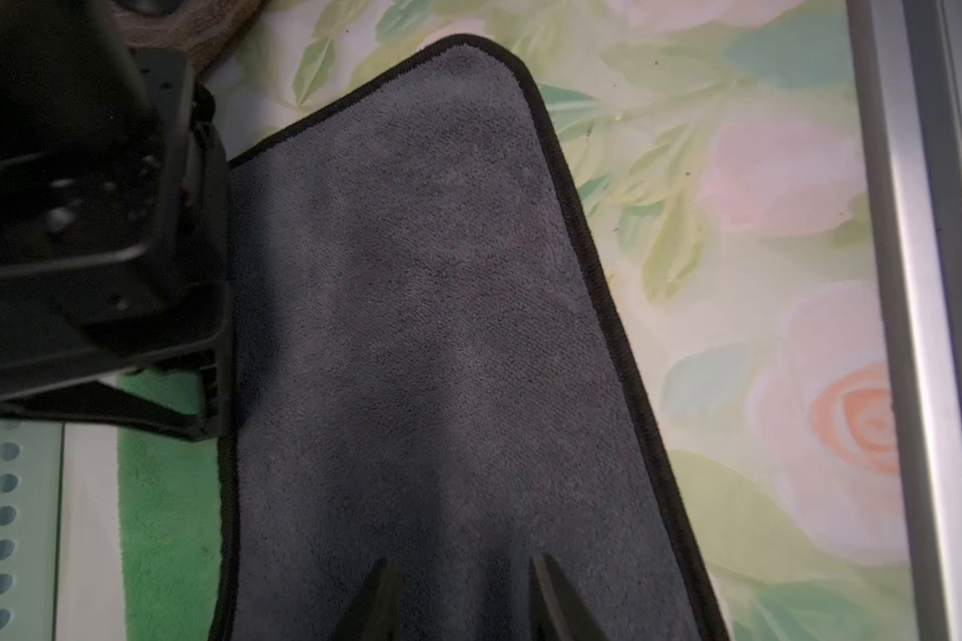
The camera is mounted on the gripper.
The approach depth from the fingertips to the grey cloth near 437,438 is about 2.1 inches.
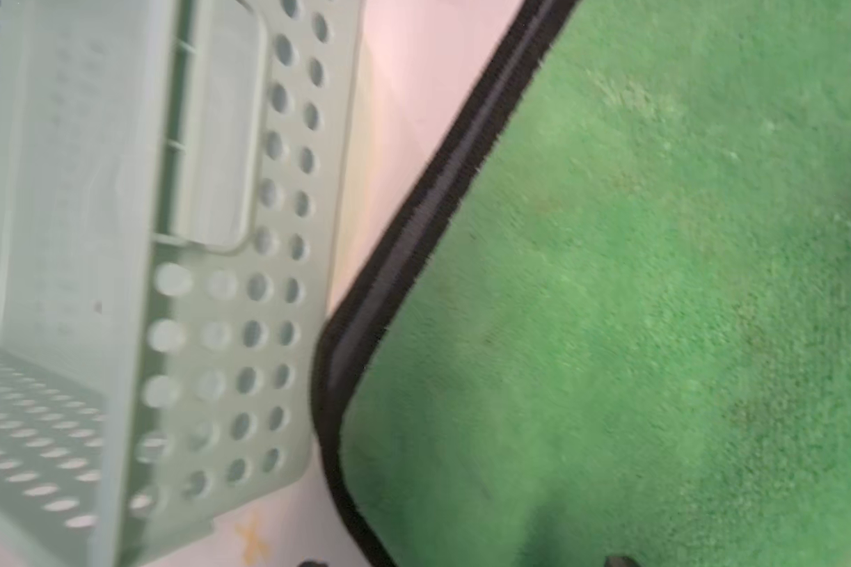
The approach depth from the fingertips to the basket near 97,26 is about 9.8 inches.
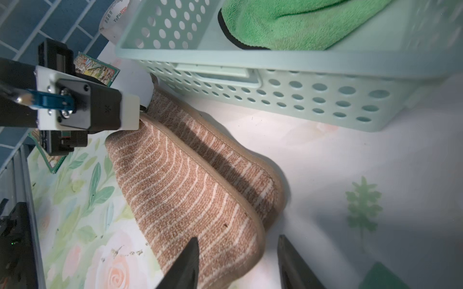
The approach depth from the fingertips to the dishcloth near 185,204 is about 2.5 inches.
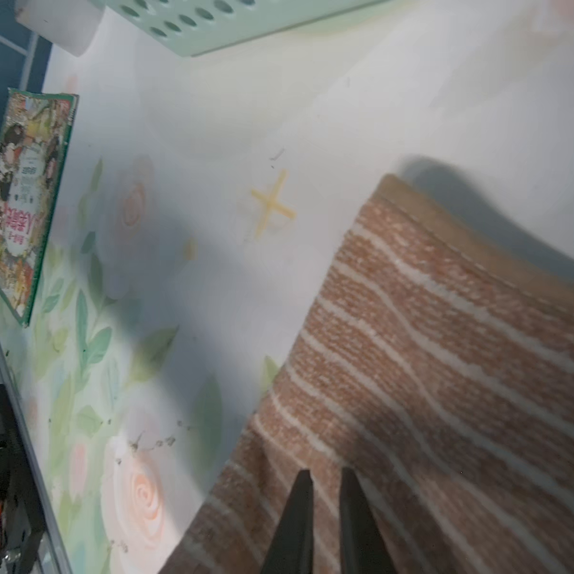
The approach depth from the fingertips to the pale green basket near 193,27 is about 5.5 inches.
